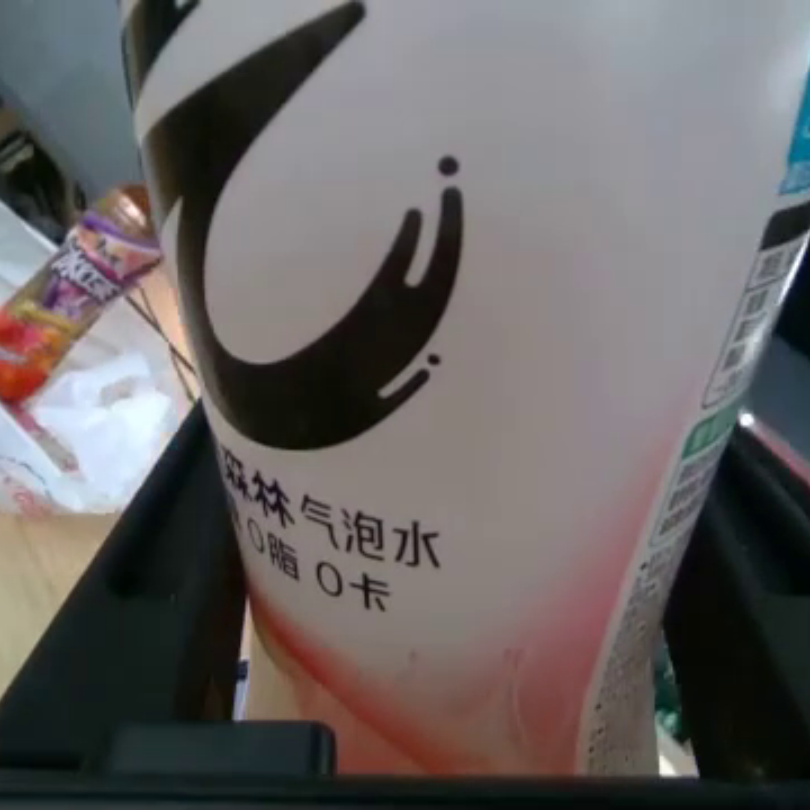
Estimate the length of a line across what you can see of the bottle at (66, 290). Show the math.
Real size: about 4.9 cm
Endpoints: (43, 267), (95, 317)
Size in pixels = sqrt((95 - 43)^2 + (317 - 267)^2) = 72 px
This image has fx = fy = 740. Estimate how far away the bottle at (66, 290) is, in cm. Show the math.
Distance from the camera = focal length * real size / size in pixels = 740 * 4.9 / 72 = 50.4 cm
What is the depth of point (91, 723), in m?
0.065
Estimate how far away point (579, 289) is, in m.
0.055
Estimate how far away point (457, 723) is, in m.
0.081
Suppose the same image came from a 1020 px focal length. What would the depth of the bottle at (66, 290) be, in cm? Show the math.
Distance from the camera = focal length * real size / size in pixels = 1020 * 4.9 / 72 = 69.4 cm
